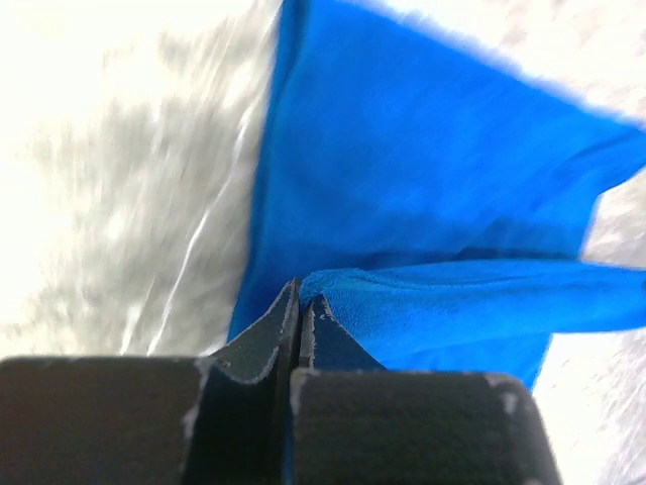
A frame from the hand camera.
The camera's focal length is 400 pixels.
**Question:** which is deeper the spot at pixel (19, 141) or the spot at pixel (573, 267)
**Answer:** spot at pixel (573, 267)

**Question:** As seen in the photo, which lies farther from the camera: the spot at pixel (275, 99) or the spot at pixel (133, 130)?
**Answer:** spot at pixel (275, 99)

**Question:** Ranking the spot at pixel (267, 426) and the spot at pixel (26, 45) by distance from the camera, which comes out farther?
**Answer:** spot at pixel (26, 45)

